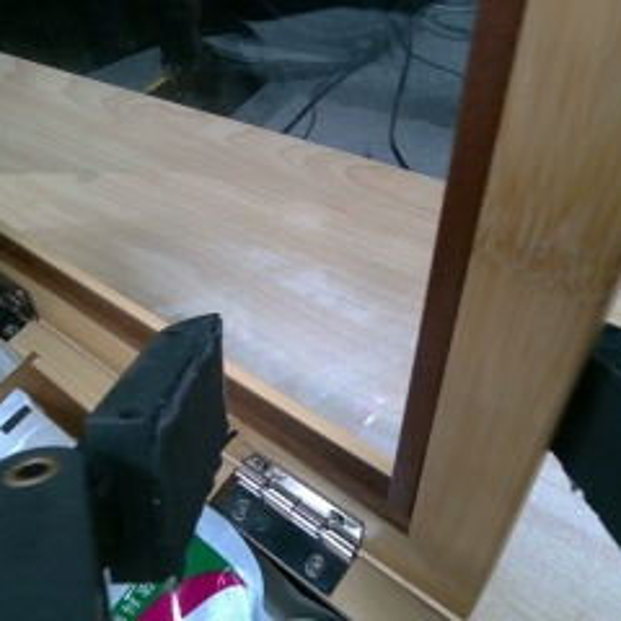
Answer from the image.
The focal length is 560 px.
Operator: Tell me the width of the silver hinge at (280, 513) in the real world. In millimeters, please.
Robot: 19 mm
